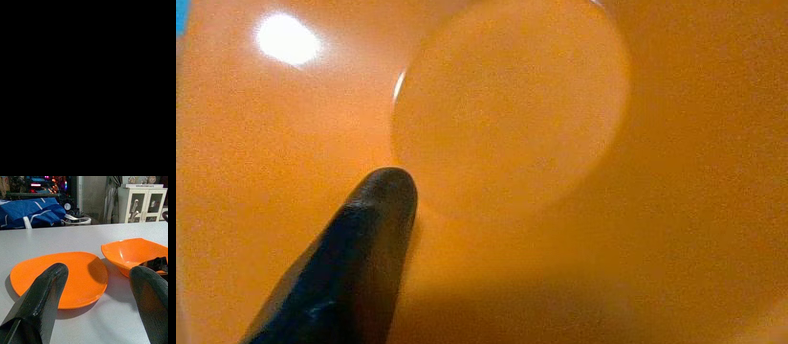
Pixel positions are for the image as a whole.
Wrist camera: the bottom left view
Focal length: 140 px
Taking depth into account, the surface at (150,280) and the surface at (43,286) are 5.7cm apart.
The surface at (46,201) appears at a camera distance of 81.4cm.
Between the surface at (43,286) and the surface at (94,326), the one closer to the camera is the surface at (43,286).
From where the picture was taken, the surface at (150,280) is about 7.7cm away.
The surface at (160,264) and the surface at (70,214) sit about 80.9cm from each other.
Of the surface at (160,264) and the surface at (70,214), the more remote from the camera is the surface at (70,214).
